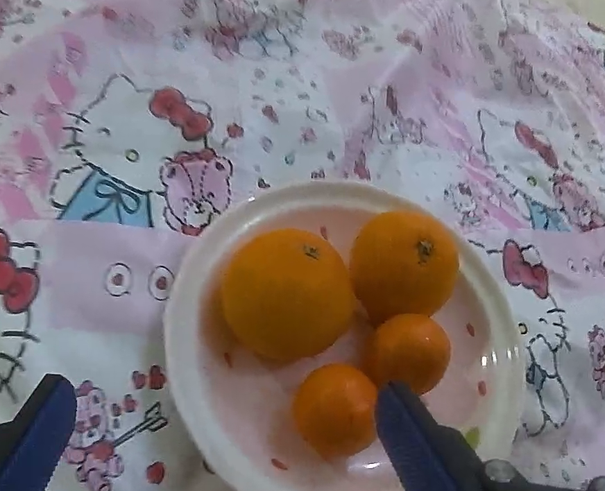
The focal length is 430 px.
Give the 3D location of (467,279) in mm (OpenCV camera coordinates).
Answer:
(104, 20, 254)

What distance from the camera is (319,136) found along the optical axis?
28.6cm

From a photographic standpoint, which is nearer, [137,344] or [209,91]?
[137,344]

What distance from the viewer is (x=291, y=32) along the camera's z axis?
36.7cm

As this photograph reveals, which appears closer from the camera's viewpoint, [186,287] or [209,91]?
[186,287]

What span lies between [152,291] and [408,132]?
9.27 inches

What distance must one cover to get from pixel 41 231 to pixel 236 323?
0.114m

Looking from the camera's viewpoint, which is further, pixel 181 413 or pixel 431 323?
pixel 431 323

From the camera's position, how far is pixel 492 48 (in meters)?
0.406

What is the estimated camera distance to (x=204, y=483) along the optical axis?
6.61 inches

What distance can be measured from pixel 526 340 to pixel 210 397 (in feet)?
0.649

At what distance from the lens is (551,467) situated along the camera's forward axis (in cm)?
20.5

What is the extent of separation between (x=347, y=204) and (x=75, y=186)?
0.160 m

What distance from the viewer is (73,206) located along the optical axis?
0.682 feet

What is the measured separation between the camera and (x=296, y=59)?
0.341m

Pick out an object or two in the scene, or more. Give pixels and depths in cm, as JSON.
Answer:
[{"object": "white plate", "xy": [178, 323], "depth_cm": 18.6}]

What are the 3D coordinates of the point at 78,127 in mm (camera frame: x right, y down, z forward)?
(-140, -78, 238)

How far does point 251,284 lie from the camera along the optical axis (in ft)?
0.612
